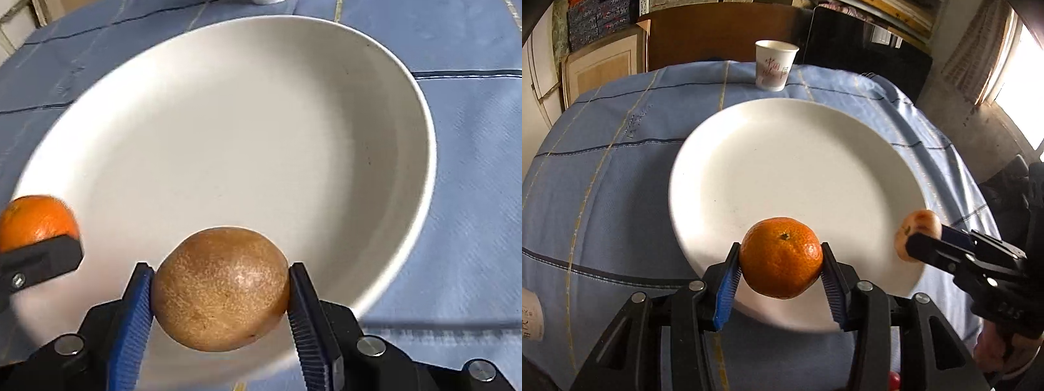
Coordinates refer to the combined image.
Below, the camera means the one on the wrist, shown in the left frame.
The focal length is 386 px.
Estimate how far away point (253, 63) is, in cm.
26.9
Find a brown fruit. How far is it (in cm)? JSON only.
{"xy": [221, 289], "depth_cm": 10.4}
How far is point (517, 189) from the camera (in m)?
0.153
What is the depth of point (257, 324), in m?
0.105
